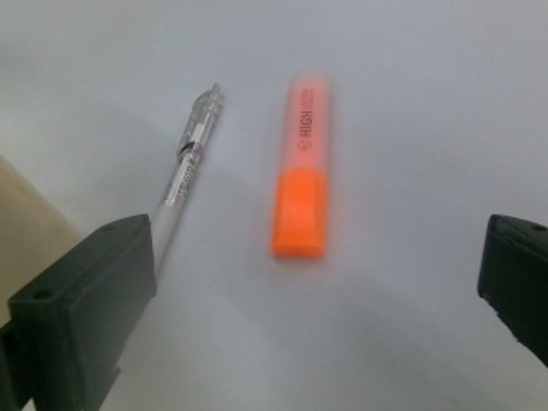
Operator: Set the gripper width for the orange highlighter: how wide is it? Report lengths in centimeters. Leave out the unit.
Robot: 2.2
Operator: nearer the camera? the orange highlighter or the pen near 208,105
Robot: orange highlighter
